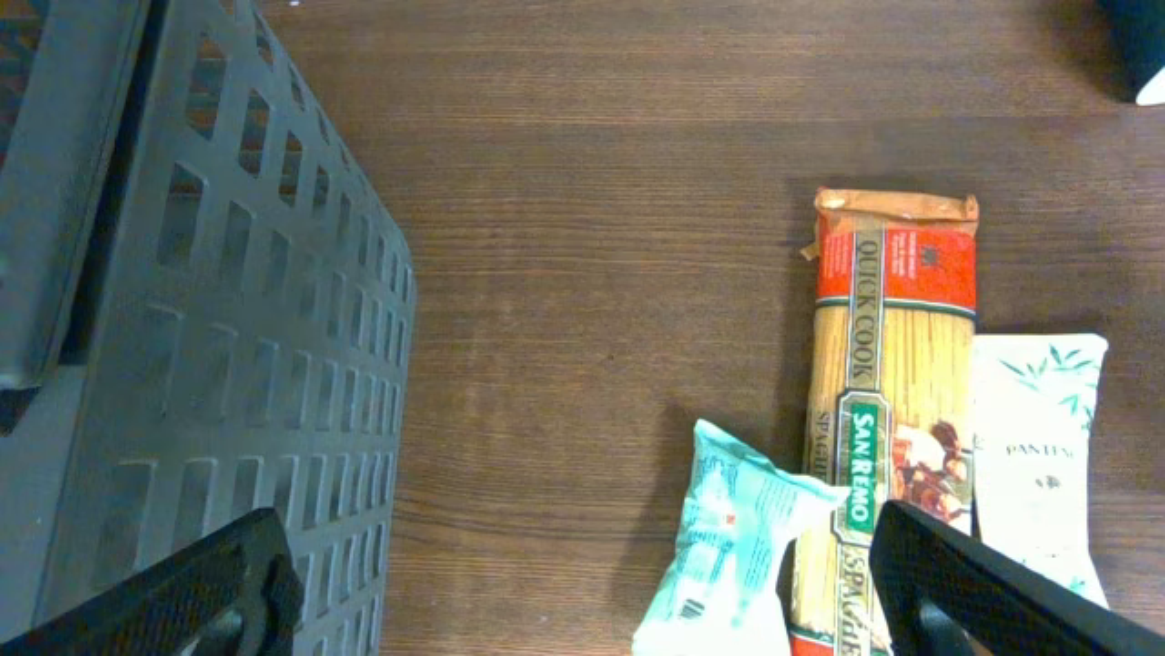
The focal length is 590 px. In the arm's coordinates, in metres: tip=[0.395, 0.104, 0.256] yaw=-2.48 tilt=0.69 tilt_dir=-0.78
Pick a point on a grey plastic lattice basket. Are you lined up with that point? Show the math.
Grey plastic lattice basket: pixel (241, 401)
Spot straight below the gripper: (628, 488)
Error right in the image ≈ -0.108 m
Error up in the image ≈ 0.029 m
Image right, in the arm's axes = (cos(yaw), sin(yaw)) = (cos(-2.48), sin(-2.48)) = (-0.789, -0.614)
Image up, in the arm's axes = (-sin(yaw), cos(yaw)) = (0.614, -0.789)
Move = error right * image right + error up * image up = -0.108 * (-0.789, -0.614) + 0.029 * (0.614, -0.789) = (0.103, 0.043) m
Goal = tip + move = (0.395, 0.104) + (0.103, 0.043) = (0.498, 0.147) m
Length of the move = sqrt(0.103^2 + 0.043^2) = 0.112 m
Lined up (within 0.02 m)? 0.112 >= 0.02, so no
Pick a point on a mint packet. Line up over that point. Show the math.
Mint packet: pixel (754, 503)
Spot straight below the gripper: (628, 488)
Error right in the image ≈ 0.066 m
Error up in the image ≈ -0.006 m
Image right, in the arm's axes = (cos(yaw), sin(yaw)) = (cos(-2.48), sin(-2.48)) = (-0.789, -0.614)
Image up, in the arm's axes = (-sin(yaw), cos(yaw)) = (0.614, -0.789)
Move = error right * image right + error up * image up = 0.066 * (-0.789, -0.614) + (-0.006) * (0.614, -0.789) = (-0.056, -0.036) m
Goal = tip + move = (0.395, 0.104) + (-0.056, -0.036) = (0.339, 0.068) m
Length of the move = sqrt((-0.056)^2 + (-0.036)^2) = 0.067 m
Lined up before the move (within 0.02 m)? 0.067 >= 0.02, so no
